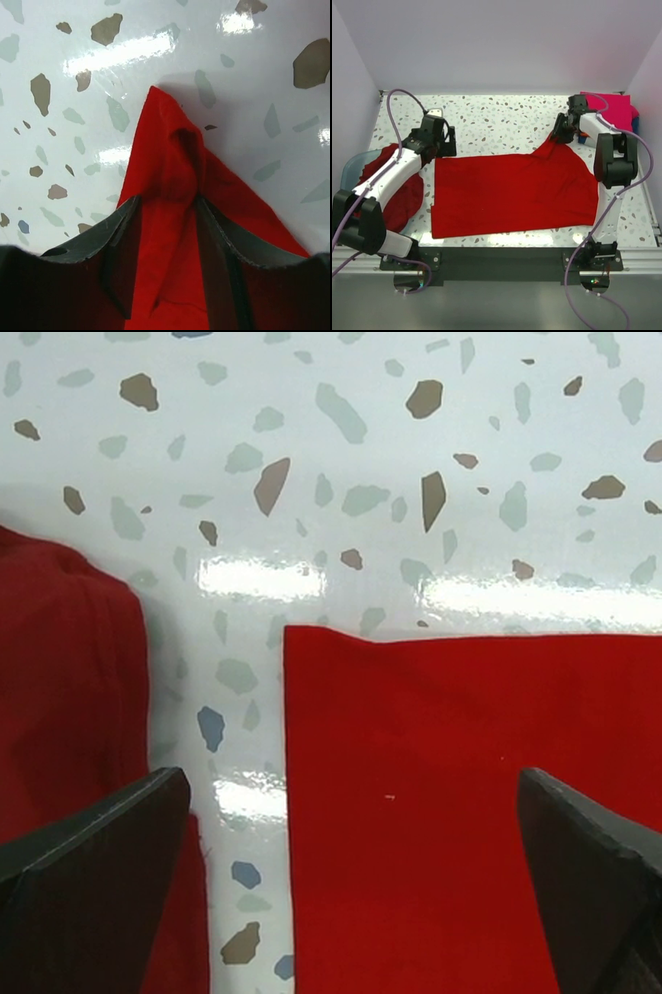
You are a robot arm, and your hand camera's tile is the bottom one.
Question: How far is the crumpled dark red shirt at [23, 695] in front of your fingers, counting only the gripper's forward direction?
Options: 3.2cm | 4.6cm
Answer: 4.6cm

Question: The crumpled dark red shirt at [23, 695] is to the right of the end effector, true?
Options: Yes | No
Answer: No

